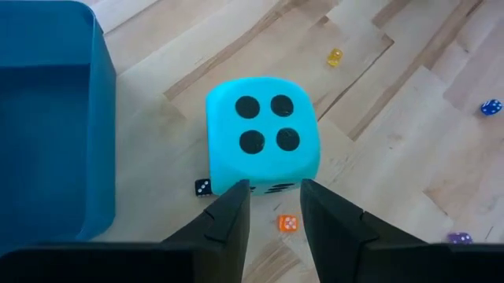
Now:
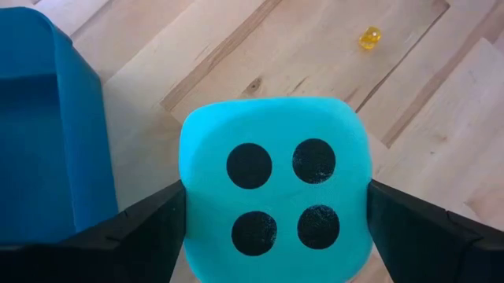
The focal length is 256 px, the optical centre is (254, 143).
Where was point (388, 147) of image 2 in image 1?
[354, 140]
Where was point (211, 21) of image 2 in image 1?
[210, 37]
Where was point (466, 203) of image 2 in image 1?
[424, 192]
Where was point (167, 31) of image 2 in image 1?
[174, 42]
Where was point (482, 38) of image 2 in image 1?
[421, 66]
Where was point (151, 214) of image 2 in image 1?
on the gripper
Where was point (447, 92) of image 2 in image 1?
[399, 101]
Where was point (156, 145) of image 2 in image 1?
[156, 125]
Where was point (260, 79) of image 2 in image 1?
hidden
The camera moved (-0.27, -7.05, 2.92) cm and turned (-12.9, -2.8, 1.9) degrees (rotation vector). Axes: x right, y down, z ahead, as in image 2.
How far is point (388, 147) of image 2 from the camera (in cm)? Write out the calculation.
Same point in image 1: (354, 140)
Lens distortion: small
Corrected for the turn = (354, 140) rotated by (12.9, 2.8, -1.9) degrees = (371, 77)
Disparity in y = 77 - 147 = -70 px
Pixels from centre = 77 - 143 = -66 px
Depth = (focal length * move down - pixels from centre * move ahead) / disparity = (256 * (-7.05) - (-66) * 2.92) / (-70) = (-1804.8 - (-192.72)) / (-70) = -1612.08 / (-70) = 23.0 cm
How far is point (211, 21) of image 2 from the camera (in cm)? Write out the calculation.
Same point in image 1: (210, 37)
Lens distortion: small
Corrected for the turn = (210, 37) rotated by (12.9, 2.8, -1.9) degrees = (213, -36)
Disparity in y = -36 - 21 = -57 px
Pixels from centre = -36 - 143 = -179 px
Depth = (focal length * move down - pixels from centre * move ahead) / disparity = (256 * (-7.05) - (-179) * 2.92) / (-57) = (-1804.8 - (-522.68)) / (-57) = -1282.12 / (-57) = 22.5 cm
